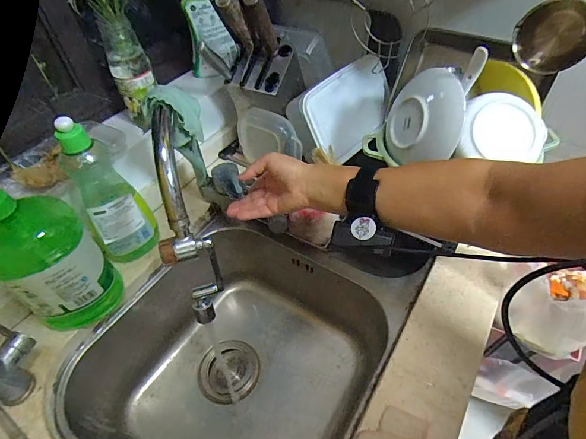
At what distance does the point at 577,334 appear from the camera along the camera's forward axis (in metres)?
0.483

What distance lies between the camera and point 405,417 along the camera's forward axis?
41.6 centimetres

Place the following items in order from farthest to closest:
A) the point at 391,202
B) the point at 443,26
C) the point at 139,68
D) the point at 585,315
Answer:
the point at 443,26 > the point at 139,68 > the point at 585,315 > the point at 391,202

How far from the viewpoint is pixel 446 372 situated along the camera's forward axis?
17.79 inches

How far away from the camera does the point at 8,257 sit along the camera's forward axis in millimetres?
407

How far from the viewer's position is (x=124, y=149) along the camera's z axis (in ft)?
1.893

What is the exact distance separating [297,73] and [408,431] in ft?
1.929

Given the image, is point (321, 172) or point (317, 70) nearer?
point (321, 172)

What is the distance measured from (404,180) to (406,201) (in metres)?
0.023

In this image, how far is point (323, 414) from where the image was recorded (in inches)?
23.92

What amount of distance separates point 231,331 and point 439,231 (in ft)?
1.638

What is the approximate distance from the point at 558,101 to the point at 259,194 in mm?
537

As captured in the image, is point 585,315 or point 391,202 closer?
point 391,202

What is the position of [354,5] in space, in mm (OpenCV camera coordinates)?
(97, -336, 549)

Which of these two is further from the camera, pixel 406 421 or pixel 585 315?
pixel 585 315

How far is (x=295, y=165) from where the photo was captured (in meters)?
0.457

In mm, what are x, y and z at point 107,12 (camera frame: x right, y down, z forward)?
(-258, -289, 488)

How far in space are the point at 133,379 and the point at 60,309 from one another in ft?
0.838

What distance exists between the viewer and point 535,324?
0.522 meters

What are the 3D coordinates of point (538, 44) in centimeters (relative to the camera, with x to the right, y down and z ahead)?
(38.4, -27.4, 54.6)

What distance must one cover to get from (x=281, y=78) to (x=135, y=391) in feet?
2.035

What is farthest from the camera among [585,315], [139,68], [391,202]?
[139,68]

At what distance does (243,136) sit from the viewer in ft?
2.256
